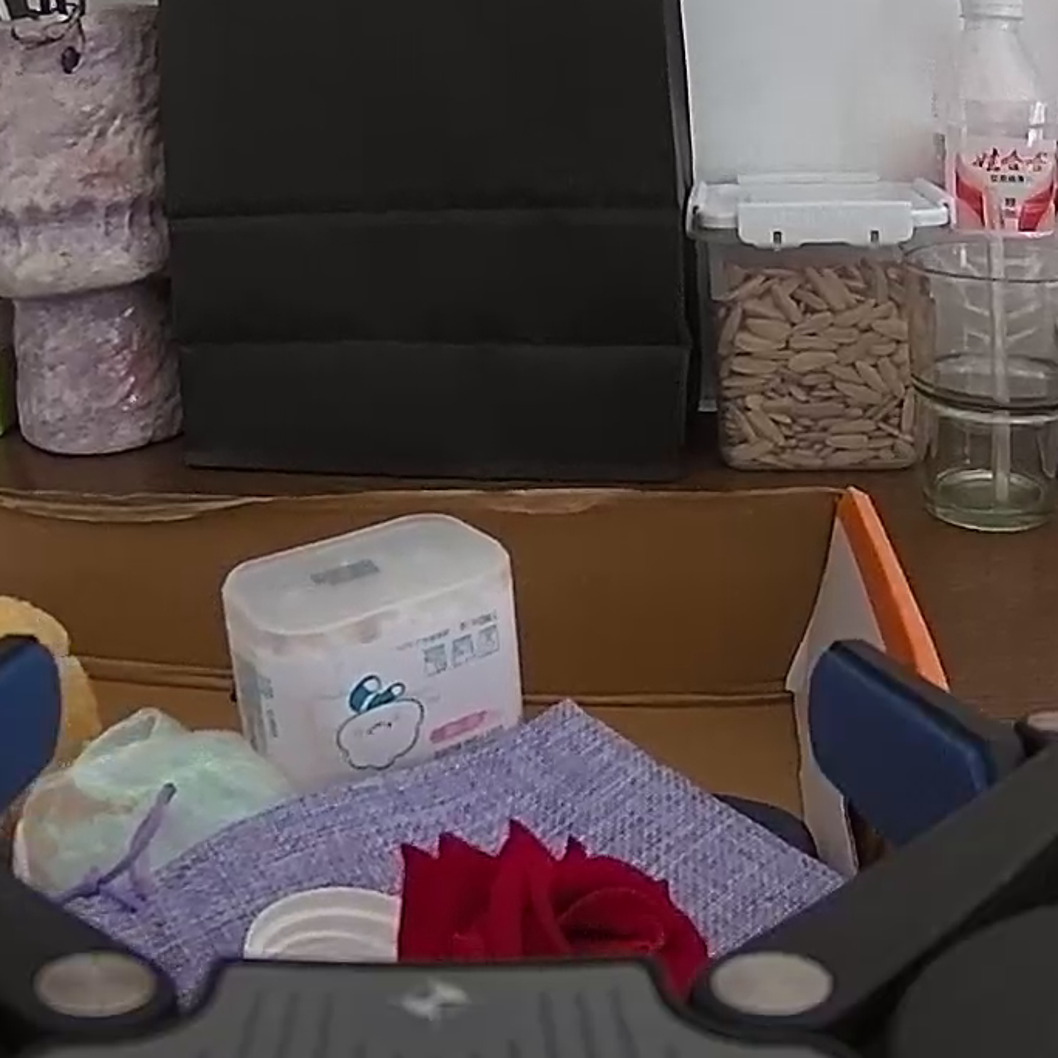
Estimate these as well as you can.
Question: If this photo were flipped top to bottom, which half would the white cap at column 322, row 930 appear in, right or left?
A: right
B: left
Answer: B

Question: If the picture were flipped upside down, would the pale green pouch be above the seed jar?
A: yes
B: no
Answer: A

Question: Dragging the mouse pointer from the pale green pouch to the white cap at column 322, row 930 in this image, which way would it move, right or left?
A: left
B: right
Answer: B

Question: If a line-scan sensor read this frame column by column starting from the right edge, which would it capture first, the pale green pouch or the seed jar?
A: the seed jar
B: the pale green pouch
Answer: A

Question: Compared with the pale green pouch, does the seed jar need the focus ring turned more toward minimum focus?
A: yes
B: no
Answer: B

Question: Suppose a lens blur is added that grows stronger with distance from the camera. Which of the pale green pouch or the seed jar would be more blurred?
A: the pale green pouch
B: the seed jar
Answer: B

